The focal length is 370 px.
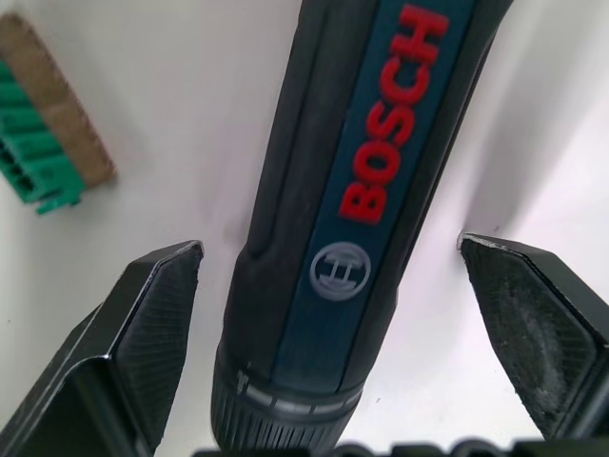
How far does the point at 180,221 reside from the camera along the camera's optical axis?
0.348ft

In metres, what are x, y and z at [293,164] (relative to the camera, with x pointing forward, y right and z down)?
(0.074, -0.002, -0.012)

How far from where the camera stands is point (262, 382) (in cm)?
8.4

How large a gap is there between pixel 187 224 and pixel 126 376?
52 millimetres

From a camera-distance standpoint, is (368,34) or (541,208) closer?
(368,34)

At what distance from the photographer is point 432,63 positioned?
0.067 meters

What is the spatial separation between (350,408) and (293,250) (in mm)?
45

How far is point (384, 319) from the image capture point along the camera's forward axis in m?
0.090

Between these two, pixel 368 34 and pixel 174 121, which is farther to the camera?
pixel 174 121

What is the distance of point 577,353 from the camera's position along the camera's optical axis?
0.204 ft

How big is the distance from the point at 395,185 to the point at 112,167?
0.249 feet

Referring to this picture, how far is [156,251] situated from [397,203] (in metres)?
0.056

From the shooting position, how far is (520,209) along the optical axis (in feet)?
0.339

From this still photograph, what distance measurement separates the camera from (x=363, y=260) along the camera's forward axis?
0.079 metres

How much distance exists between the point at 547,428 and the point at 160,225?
0.101 m

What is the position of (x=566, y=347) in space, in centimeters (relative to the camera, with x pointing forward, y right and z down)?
(6.4, 4.5, 2.1)

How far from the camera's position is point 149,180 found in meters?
0.102

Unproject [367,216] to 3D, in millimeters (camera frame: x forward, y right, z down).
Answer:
(75, 12, -2)

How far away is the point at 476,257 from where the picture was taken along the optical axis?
0.307ft

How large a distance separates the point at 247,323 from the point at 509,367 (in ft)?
0.188
